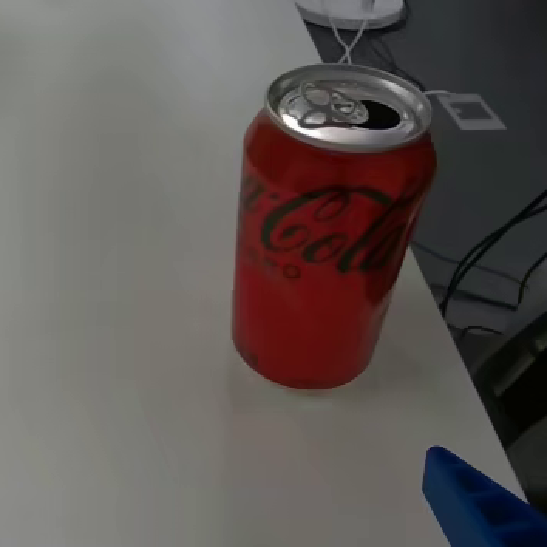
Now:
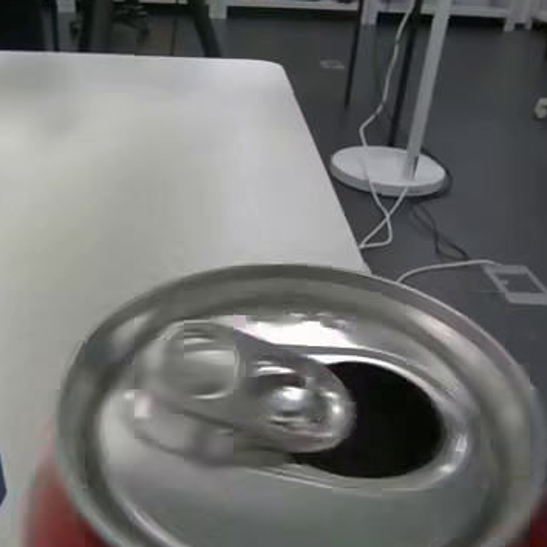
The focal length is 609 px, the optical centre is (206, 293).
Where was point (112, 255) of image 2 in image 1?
[139, 88]
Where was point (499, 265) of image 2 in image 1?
[454, 94]
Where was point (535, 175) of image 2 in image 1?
[492, 0]
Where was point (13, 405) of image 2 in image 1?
[103, 190]
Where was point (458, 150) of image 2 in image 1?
out of view
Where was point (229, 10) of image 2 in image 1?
out of view
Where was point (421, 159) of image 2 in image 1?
out of view
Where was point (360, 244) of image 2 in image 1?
hidden
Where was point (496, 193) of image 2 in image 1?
[453, 22]
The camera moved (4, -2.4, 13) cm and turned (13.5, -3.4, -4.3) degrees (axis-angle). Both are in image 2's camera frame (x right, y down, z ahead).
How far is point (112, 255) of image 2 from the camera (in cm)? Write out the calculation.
Same point in image 1: (139, 88)
Lens distortion: small
Corrected for the turn = (139, 88) rotated by (-13.5, 3.4, 4.3) degrees = (187, 236)
Parallax in x = 187 − 112 = 75 px
Pixels from centre = 187 − 206 = -19 px
Depth = (focal length × move right − pixels from centre × move ahead) / parallax = (609 × 4 − (-19) × 13) / 75 = (2436 − (-247)) / 75 = 2683 / 75 = 35.8 cm
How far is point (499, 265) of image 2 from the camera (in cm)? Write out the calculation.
Same point in image 1: (454, 94)
Lens distortion: small
Corrected for the turn = (454, 94) rotated by (-13.5, 3.4, 4.3) degrees = (494, 261)
Parallax in x = 494 − 499 = -5 px, too small to triangulate
Depth by eye ≈ 192.9 cm
